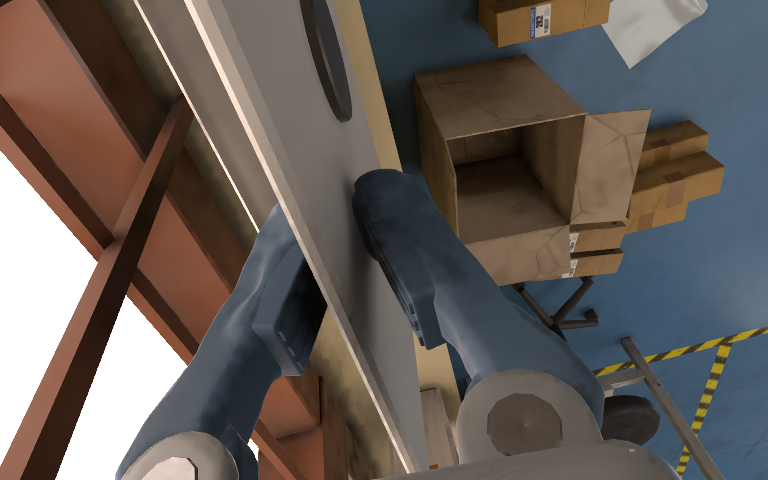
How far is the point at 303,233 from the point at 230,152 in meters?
0.12

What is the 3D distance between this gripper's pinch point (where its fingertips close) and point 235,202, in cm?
16.8

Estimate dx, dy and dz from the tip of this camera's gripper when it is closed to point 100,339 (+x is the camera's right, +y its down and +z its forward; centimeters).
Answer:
(-6.3, 3.2, 0.0)

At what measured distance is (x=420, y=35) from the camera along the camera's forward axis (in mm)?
1209

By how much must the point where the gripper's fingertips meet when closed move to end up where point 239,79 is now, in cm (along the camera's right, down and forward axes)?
(-0.9, -1.3, -6.3)

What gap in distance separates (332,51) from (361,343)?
70mm

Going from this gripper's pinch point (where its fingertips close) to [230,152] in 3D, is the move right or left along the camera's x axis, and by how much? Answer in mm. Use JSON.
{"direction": "left", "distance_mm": 51}

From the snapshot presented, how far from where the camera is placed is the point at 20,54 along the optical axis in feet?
0.56

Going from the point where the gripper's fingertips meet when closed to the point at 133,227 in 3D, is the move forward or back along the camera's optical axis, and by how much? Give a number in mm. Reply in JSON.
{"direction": "forward", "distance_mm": 29}

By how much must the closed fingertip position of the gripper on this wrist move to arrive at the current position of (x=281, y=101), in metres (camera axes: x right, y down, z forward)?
(-0.007, -0.014, -0.051)

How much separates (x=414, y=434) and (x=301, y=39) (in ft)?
0.34

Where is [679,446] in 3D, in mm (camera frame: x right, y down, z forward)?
(1783, 1246, 2941)

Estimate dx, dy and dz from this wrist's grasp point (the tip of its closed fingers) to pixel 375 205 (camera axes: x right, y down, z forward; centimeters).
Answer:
(0.6, -0.1, -1.8)

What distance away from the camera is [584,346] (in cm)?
214.7

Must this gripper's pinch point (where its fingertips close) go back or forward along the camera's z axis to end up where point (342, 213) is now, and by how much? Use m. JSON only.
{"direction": "back", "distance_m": 0.023}

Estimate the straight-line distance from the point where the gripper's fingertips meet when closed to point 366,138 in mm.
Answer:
61

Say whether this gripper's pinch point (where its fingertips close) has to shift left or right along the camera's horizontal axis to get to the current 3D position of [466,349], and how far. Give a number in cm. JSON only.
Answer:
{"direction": "right", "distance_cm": 2.2}

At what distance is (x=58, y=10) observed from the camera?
0.17 metres

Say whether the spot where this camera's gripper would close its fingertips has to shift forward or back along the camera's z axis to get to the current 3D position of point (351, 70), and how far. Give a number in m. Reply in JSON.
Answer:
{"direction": "forward", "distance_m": 0.052}

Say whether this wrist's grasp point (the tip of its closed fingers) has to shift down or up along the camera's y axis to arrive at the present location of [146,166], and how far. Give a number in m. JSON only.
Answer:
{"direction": "up", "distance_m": 0.020}
